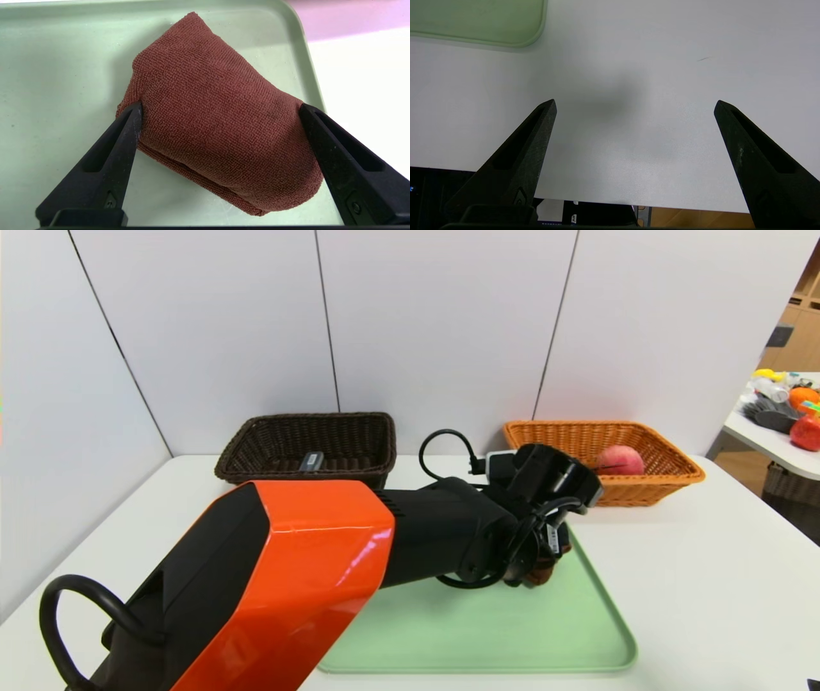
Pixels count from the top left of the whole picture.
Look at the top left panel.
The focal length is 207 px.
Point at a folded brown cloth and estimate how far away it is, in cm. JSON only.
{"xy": [217, 128], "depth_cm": 10.6}
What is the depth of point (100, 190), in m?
0.07
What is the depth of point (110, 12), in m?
0.15
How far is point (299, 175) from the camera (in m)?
0.11
